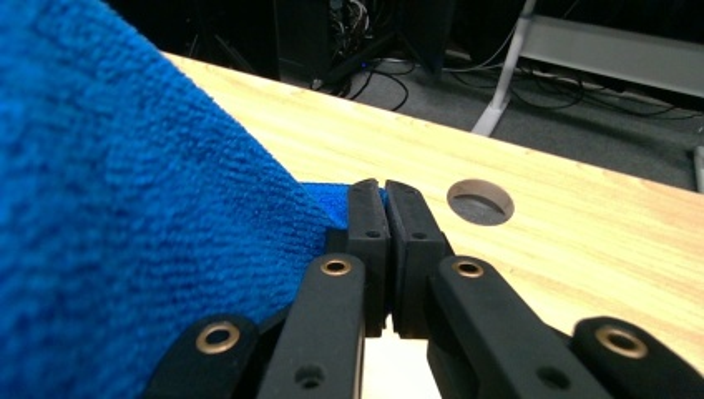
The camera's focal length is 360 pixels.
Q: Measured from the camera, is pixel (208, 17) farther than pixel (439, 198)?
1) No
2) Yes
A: 2
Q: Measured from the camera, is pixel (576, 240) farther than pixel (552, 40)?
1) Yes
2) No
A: 2
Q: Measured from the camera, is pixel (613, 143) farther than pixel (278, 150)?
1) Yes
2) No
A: 1
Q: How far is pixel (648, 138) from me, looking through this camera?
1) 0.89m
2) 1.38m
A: 2
